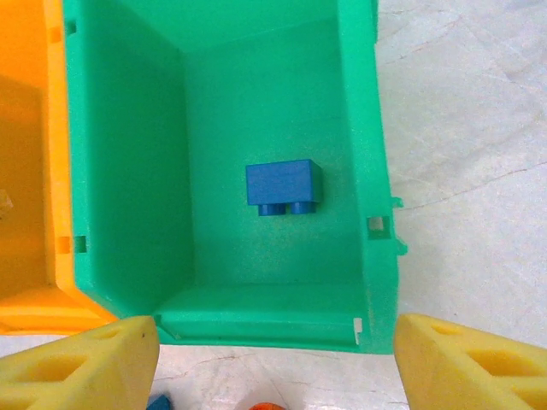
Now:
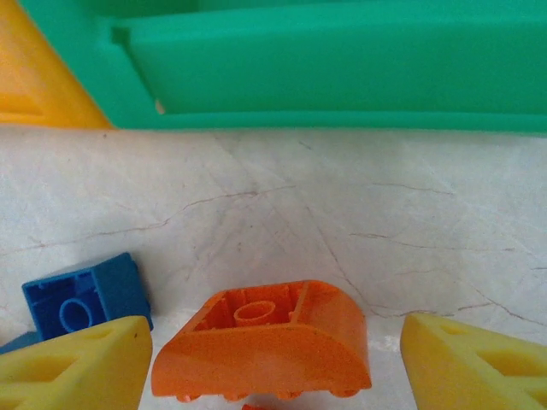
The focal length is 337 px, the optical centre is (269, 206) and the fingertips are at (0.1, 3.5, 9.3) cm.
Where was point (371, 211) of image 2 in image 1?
[297, 369]
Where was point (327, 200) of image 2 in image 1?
[273, 362]
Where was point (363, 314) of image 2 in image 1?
out of view
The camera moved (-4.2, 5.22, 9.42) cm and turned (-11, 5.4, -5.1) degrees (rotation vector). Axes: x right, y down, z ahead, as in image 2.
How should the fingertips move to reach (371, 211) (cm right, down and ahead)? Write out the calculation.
Match in image 1: (297, 369)
Lens distortion: small
Without the rotation = (297, 369) rotated by (11, -5.4, 5.1) degrees = (253, 295)
Parallax in x = 253 - 371 = -118 px
Pixels from centre = 253 - 269 = -16 px
Depth = (focal length * move right - pixels from centre * move ahead) / parallax = (337 * (-4.2) - (-16) * 9.42) / (-118) = (-1415.4 - (-150.72)) / (-118) = -1264.68 / (-118) = 10.7 cm
Right of the camera = (x - centre x) * depth / focal length = (371 - 269) * 10.7 / 337 = 3.2 cm
Down from the camera = (y - centre y) * depth / focal length = (211 - 206) * 10.7 / 337 = 0.2 cm
From the fingertips = (right, down, depth) - fingertips = (3.2, 0.2, 10.7) - (0.1, 3.5, 9.3) = (3.1, -3.3, 1.4) cm
Would closing now pinch that exact spot? no
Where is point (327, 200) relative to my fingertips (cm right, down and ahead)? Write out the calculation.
Match in image 1: (273, 362)
Lens distortion: small
Without the rotation = (273, 362) rotated by (11, -5.4, 5.1) degrees = (232, 288)
Parallax in x = 232 - 327 = -95 px
Pixels from centre = 232 - 269 = -37 px
Depth = (focal length * move right - pixels from centre * move ahead) / parallax = (337 * (-4.2) - (-37) * 9.42) / (-95) = (-1415.4 - (-348.54)) / (-95) = -1066.86 / (-95) = 11.2 cm
Right of the camera = (x - centre x) * depth / focal length = (327 - 269) * 11.2 / 337 = 1.9 cm
Down from the camera = (y - centre y) * depth / focal length = (200 - 206) * 11.2 / 337 = -0.2 cm
From the fingertips = (right, down, depth) - fingertips = (1.9, -0.2, 11.2) - (0.1, 3.5, 9.3) = (1.8, -3.7, 1.9) cm
Would closing now pinch that exact spot? no
